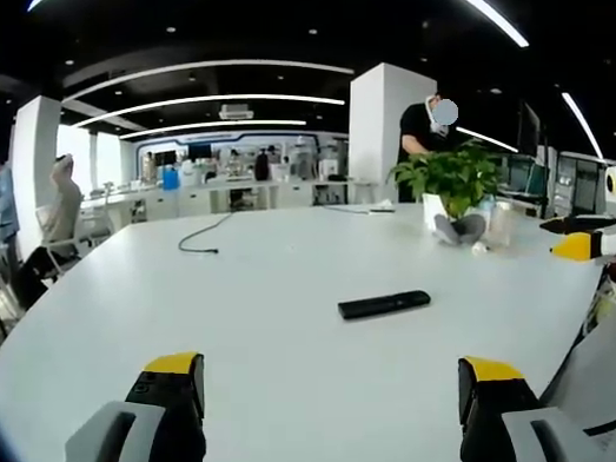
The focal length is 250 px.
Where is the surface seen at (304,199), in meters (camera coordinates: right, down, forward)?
(-0.041, -0.339, 2.719)

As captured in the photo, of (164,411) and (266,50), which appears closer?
(164,411)

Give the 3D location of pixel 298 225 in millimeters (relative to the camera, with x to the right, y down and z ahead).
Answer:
(-32, -18, 860)

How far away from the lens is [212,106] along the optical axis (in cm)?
469.3

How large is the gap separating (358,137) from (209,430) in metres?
3.704

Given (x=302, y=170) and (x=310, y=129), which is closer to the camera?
(x=302, y=170)

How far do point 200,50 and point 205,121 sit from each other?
9.538 ft

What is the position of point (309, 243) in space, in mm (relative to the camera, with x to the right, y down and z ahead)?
(3, 34, 680)

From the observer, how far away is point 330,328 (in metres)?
0.321

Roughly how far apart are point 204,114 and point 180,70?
2.251 meters

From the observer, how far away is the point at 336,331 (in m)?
0.313

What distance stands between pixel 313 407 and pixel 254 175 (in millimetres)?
3415

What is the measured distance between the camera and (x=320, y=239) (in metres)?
0.706

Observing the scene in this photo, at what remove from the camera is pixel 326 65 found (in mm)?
3043

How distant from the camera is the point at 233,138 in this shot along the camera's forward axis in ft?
16.506

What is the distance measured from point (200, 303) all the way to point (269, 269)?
175mm

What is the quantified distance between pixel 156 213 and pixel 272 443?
8.849 ft

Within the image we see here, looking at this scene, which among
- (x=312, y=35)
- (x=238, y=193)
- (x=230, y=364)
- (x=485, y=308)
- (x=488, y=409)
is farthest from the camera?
(x=238, y=193)

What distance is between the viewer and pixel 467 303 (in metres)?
0.346

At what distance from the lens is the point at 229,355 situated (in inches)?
10.51

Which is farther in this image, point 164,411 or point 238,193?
point 238,193

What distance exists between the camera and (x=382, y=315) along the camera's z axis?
343 millimetres

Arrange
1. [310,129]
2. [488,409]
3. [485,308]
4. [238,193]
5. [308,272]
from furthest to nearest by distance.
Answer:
[310,129], [238,193], [308,272], [485,308], [488,409]
